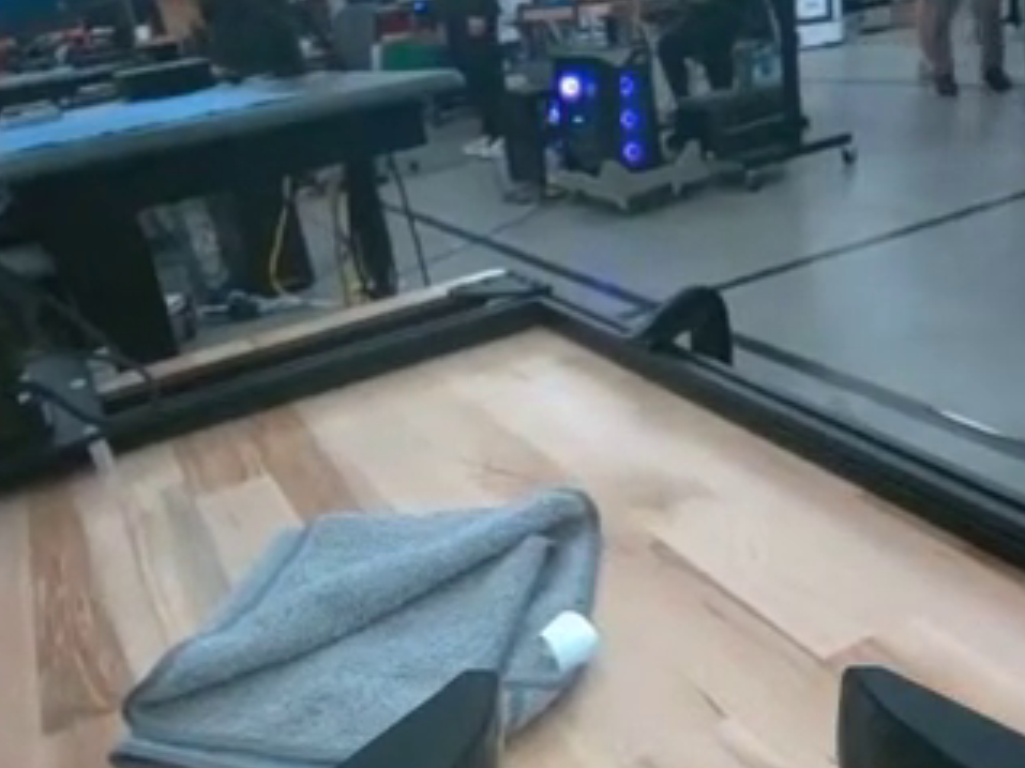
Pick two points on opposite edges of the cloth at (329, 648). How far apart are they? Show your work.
Actual size ≈ 18.9 cm
Opposite edges: (126, 705), (596, 574)
Size in pixels = √((596 − 126)² + (705 − 574)²) = 488 px
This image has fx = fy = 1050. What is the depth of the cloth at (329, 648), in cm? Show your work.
Depth = focal length × actual size / size in pixels = 1050 × 18.9 / 488 = 40.7 cm
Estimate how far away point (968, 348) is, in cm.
282.2
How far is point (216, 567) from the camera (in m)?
0.508
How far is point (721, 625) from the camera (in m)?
0.406
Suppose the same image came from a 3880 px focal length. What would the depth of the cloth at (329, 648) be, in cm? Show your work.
Depth = focal length × actual size / size in pixels = 3880 × 18.9 / 488 = 150.3 cm
